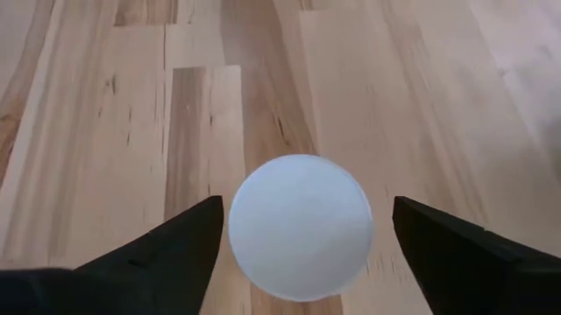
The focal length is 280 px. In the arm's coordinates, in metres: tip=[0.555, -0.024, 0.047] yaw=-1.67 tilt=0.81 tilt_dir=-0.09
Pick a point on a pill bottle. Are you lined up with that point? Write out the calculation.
Pill bottle: at (301, 227)
Going straight down, the gripper lands at: (313, 205)
Error right in the picture ≈ -0.006 m
Error up in the picture ≈ -0.014 m
Picture right, in the arm's axes = (cos(yaw), sin(yaw)) = (cos(-1.67), sin(-1.67)) = (-0.099, -0.995)
Picture up, in the arm's axes = (-sin(yaw), cos(yaw)) = (0.995, -0.099)
Move = error right · picture right + error up · picture up = -0.006 · (-0.099, -0.995) + (-0.014) · (0.995, -0.099) = (-0.013, 0.007) m
New position = tip + move = (0.555, -0.024) + (-0.013, 0.007) = (0.542, -0.017) m
Length of the move = √((-0.013)² + 0.007²) = 0.015 m
Lined up (within 0.02 m)? 0.015 < 0.02, so yes
